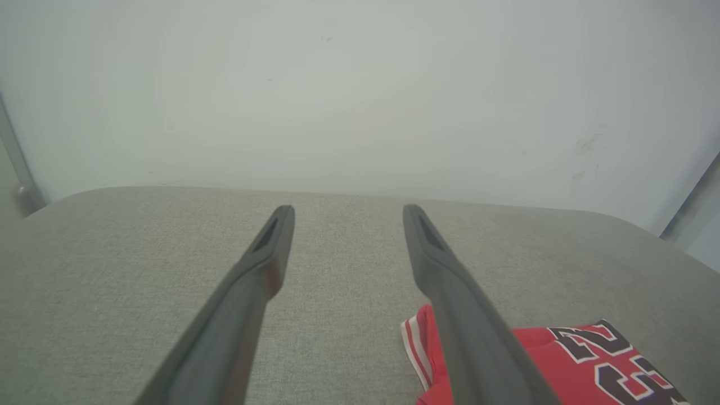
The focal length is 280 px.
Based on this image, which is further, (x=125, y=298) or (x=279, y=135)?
(x=279, y=135)

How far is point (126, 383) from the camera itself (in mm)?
182

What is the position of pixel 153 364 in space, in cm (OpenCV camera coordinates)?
(-15.2, 12.7, 19.5)

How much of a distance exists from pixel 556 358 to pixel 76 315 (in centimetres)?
40.1

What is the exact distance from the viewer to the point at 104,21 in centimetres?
48.4

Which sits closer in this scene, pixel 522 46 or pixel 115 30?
pixel 115 30

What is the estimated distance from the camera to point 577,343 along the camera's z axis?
23.6 cm

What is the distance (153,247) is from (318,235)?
0.608 feet

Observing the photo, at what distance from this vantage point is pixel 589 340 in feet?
0.79

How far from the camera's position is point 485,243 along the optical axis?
1.288 ft

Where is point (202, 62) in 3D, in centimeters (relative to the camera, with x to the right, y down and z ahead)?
(-31.1, -25.6, 53.7)

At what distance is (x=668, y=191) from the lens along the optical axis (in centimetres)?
85.5

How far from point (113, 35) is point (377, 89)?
1.694 ft

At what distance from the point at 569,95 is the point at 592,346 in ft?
2.12

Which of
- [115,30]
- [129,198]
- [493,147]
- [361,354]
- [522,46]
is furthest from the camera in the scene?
[493,147]

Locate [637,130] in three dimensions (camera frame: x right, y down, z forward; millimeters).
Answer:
(766, -171, 736)

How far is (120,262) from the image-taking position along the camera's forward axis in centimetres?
27.7

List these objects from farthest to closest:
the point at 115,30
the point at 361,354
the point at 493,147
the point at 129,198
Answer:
the point at 493,147 → the point at 115,30 → the point at 129,198 → the point at 361,354

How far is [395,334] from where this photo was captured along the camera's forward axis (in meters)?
0.24

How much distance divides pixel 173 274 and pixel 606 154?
102.0 centimetres

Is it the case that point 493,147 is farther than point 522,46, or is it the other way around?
point 493,147

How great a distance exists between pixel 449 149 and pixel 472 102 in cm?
11.8

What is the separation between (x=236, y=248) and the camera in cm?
31.6
